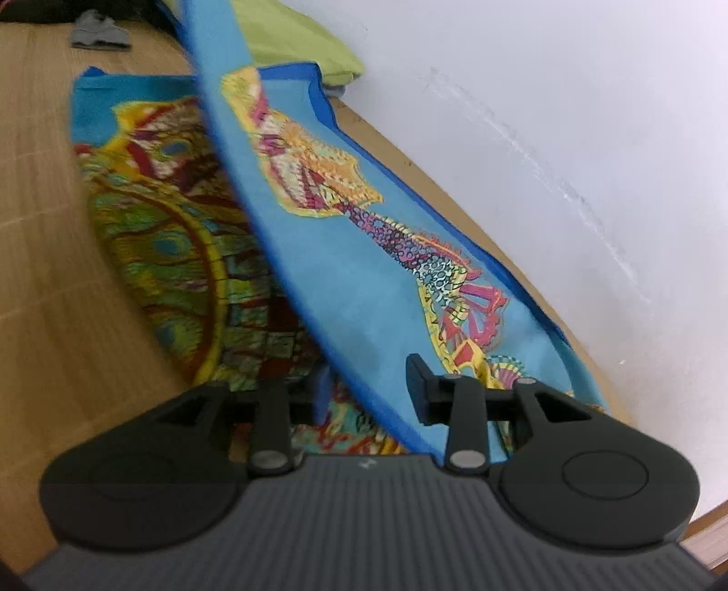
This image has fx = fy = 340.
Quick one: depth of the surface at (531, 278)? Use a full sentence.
The surface at (531, 278) has a depth from the camera of 20.8 inches.
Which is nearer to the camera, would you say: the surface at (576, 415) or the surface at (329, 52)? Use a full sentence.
In this photo, of the surface at (576, 415) and the surface at (329, 52), the one closer to the camera is the surface at (576, 415).
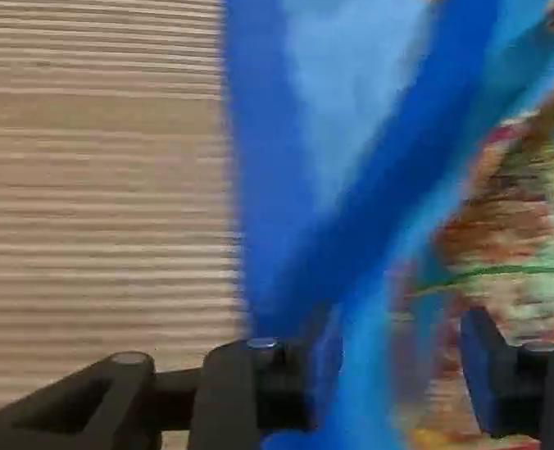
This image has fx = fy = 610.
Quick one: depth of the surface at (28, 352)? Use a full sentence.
The surface at (28, 352) has a depth from the camera of 8.2 inches.
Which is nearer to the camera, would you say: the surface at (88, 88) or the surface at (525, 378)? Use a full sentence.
In this photo, of the surface at (88, 88) and the surface at (525, 378), the one closer to the camera is the surface at (525, 378).
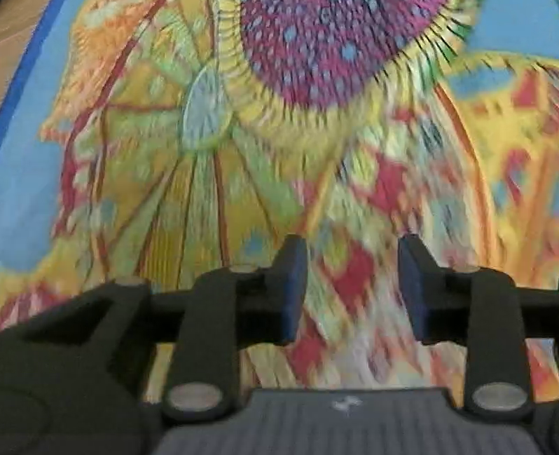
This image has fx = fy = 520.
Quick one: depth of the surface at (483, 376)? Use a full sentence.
The surface at (483, 376) has a depth from the camera of 2.6 inches.
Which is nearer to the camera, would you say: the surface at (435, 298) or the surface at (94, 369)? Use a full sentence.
In this photo, of the surface at (435, 298) and the surface at (94, 369), the one closer to the camera is the surface at (94, 369).
